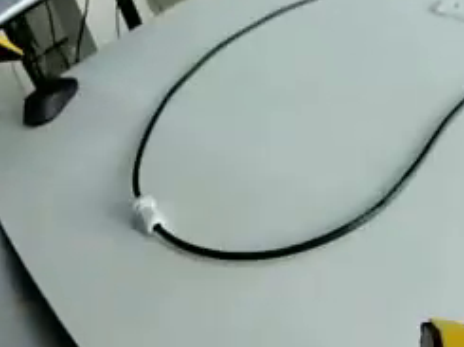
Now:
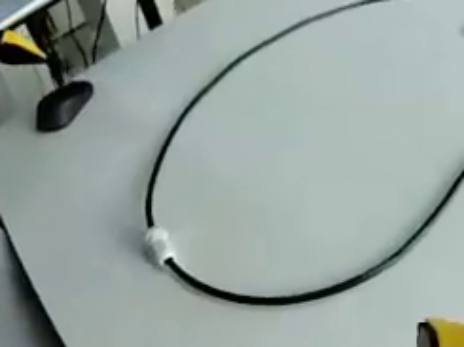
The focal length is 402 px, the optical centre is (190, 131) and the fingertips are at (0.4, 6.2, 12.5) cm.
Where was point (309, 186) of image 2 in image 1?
[289, 151]
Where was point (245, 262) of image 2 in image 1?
[229, 222]
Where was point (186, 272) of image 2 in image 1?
[174, 235]
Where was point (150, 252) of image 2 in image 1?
[138, 220]
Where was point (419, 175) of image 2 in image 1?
[395, 135]
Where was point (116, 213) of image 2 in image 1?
[104, 190]
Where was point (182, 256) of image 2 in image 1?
[170, 222]
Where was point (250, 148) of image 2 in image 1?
[232, 123]
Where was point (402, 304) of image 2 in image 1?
[386, 252]
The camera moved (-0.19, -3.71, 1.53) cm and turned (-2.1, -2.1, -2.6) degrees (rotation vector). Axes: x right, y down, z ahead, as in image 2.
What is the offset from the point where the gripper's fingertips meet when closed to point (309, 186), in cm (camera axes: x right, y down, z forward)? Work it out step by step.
Match in image 1: (289, 151)
Lens distortion: small
Corrected for the turn = (289, 151) rotated by (2.1, 2.1, 2.6) degrees = (304, 141)
Shift in y = 141 - 186 = -45 px
Pixels from centre = 141 - 131 = 10 px
Depth = (focal length · move down - pixels from centre · move ahead) / shift = (402 · (-3.71) - 10 · 1.53) / (-45) = (-1491.42 - 15.3) / (-45) = -1506.72 / (-45) = 33.5 cm
Right of the camera ≈ 10.3 cm
Down from the camera ≈ 4.8 cm
Offset = (right, down, depth) - fingertips = (10.3, 4.8, 33.5) - (0.4, 6.2, 12.5) = (9.9, -1.4, 21.0) cm
Between the fingers? no
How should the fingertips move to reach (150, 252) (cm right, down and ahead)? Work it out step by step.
Match in image 1: (138, 220)
Lens distortion: small
Corrected for the turn = (138, 220) rotated by (2.1, 2.1, 2.6) degrees = (150, 202)
Shift in y = 202 - 252 = -50 px
Pixels from centre = 202 - 131 = 71 px
Depth = (focal length · move down - pixels from centre · move ahead) / shift = (402 · (-3.71) - 71 · 1.53) / (-50) = (-1491.42 - 108.63) / (-50) = -1600.05 / (-50) = 32.0 cm
Right of the camera ≈ -3.3 cm
Down from the camera ≈ 10.0 cm
Offset = (right, down, depth) - fingertips = (-3.3, 10.0, 32.0) - (0.4, 6.2, 12.5) = (-3.7, 3.8, 19.5) cm
Between the fingers? no
